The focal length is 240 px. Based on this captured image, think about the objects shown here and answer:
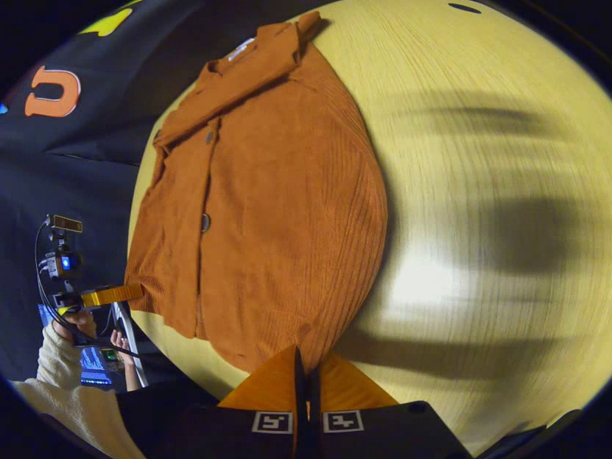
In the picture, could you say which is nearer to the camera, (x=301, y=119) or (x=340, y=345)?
(x=340, y=345)

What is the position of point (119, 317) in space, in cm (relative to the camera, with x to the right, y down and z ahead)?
(-49.0, 24.7, 43.3)

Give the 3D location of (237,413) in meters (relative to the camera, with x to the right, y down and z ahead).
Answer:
(-0.024, 0.071, 0.055)

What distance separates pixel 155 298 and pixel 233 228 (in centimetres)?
27.7

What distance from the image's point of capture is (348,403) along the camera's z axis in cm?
6.8

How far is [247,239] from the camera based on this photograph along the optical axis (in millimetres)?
196

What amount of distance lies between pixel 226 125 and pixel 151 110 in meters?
0.608

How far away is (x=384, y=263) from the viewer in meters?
0.132

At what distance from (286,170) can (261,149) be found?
0.164ft

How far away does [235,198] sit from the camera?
218 mm

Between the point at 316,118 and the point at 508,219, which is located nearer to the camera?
the point at 508,219

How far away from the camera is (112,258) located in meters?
0.884

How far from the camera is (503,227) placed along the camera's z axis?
0.091 meters

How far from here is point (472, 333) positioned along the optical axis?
0.091m

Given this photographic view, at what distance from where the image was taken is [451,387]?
8.7 cm

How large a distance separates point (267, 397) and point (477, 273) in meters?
0.120

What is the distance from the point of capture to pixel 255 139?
217 millimetres

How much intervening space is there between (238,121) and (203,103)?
13.0 cm

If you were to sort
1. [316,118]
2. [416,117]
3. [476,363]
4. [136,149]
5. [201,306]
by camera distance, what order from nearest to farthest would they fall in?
[476,363] < [416,117] < [316,118] < [201,306] < [136,149]

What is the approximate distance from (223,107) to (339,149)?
0.206 metres

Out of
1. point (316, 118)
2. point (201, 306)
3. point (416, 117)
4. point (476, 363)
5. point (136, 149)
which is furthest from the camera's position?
point (136, 149)

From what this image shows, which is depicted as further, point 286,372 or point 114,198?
point 114,198

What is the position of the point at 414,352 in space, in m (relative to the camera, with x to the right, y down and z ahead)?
(0.063, 0.079, 0.108)
